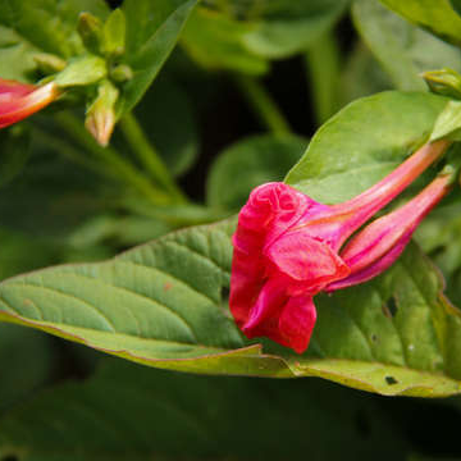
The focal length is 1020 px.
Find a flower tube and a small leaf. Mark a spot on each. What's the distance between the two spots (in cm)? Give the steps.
Flower tube: at (301, 251), depth ≈ 13.5 cm
Small leaf: at (365, 144), depth ≈ 15.0 cm
Offset in the image plane ≈ 1.9 cm
Depth offset = 15.0 - 13.5 = 1.5 cm
Distance = sqrt(offset in the image plane^2 + depth offset^2) = sqrt(1.9^2 + 1.5^2) = 2.4 cm
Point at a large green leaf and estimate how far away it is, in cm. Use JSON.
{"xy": [202, 327], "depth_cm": 15.3}
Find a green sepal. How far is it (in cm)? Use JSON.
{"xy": [82, 72], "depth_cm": 16.0}
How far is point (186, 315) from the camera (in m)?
0.153
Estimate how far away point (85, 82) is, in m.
0.159
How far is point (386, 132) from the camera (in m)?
0.151
